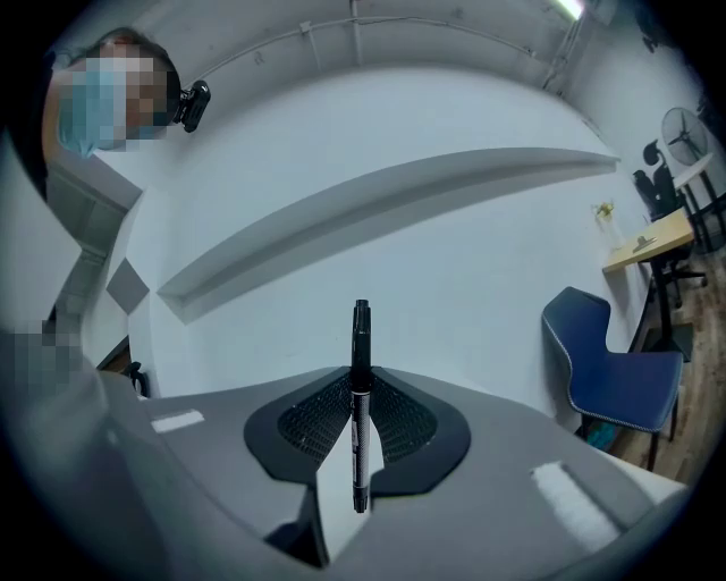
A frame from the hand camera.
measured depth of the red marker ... red marker not visible
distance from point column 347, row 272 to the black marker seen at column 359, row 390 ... 528 mm
